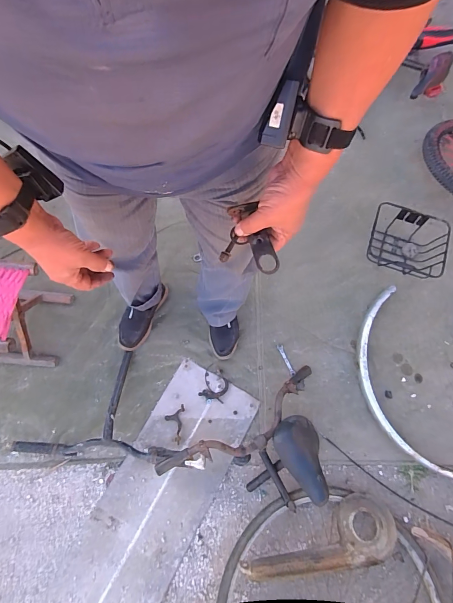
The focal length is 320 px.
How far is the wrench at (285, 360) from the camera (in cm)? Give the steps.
Edges: (278, 344), (293, 375)
Real size across the view ~ 11.9 cm
Size in pixels = sqrt((293 - 278)**2 + (375 - 344)**2) = 34 px
Distance = focal length * real size / size in pixels = 320 * 11.9 / 34 = 112.0 cm
